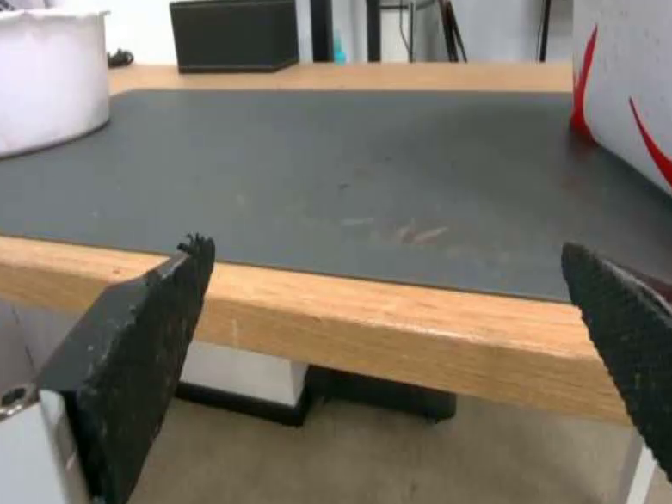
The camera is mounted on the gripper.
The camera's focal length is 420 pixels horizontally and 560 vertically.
**Question:** Does point (132, 312) fall at a range of less than 15 cm from the camera?
[a] Yes
[b] No
**Answer:** [a]

**Question:** Does point (532, 433) fall at a range of less than 250 cm from the camera?
[a] Yes
[b] No
**Answer:** [a]

**Question:** Does point (497, 155) fall at a range of less than 80 cm from the camera?
[a] No
[b] Yes
**Answer:** [b]

